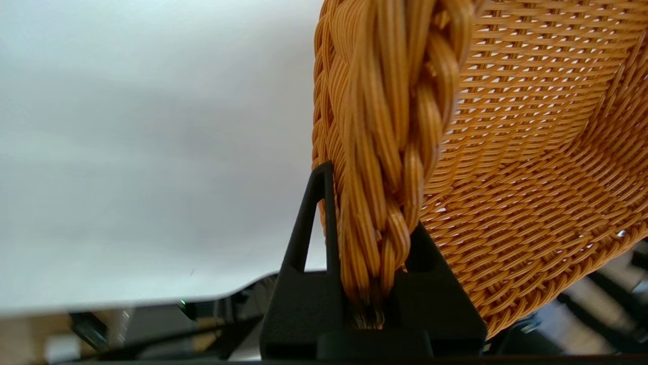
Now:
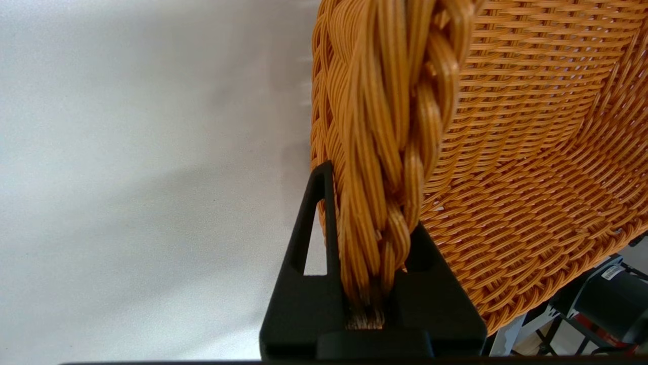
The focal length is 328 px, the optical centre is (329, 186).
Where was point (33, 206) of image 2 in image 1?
[215, 77]
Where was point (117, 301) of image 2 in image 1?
[217, 159]
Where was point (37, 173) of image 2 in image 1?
[226, 61]
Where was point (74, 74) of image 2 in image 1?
[266, 22]
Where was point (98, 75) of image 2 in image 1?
[275, 27]
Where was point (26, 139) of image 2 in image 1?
[232, 42]
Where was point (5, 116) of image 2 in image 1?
[231, 28]
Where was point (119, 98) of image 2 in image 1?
[278, 41]
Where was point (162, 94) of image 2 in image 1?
[296, 47]
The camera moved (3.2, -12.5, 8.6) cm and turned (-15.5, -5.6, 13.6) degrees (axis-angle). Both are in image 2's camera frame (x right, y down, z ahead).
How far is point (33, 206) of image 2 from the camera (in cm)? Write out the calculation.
Same point in image 1: (215, 77)
Lens distortion: small
Corrected for the turn = (215, 77) rotated by (15.5, 5.6, -13.6) degrees = (203, 4)
Disparity in y = 4 - 206 = -202 px
Pixels from centre = 4 - 186 = -182 px
Depth = (focal length × move down - pixels from centre × move ahead) / disparity = (328 × (-12.5) - (-182) × 8.6) / (-202) = (-4100 - (-1565.2)) / (-202) = -2534.8 / (-202) = 12.5 cm
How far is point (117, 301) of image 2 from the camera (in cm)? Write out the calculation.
Same point in image 1: (217, 159)
Lens distortion: small
Corrected for the turn = (217, 159) rotated by (15.5, 5.6, -13.6) degrees = (233, 93)
Disparity in y = 93 - 301 = -208 px
Pixels from centre = 93 - 186 = -93 px
Depth = (focal length × move down - pixels from centre × move ahead) / disparity = (328 × (-12.5) - (-93) × 8.6) / (-208) = (-4100 - (-799.8)) / (-208) = -3300.2 / (-208) = 15.9 cm
